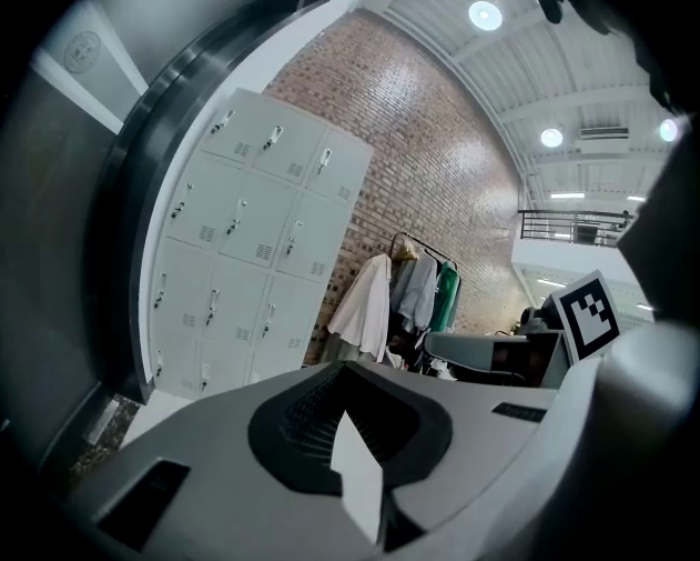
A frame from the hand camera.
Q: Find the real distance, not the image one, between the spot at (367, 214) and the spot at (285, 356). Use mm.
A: They're about 1276 mm apart.
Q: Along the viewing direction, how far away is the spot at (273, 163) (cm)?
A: 68 cm.
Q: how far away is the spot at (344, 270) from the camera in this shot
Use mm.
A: About 1432 mm.
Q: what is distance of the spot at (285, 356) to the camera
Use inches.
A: The depth is 35 in.
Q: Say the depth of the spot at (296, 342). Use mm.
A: Maybe 912 mm.
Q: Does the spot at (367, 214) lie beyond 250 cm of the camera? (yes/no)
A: no
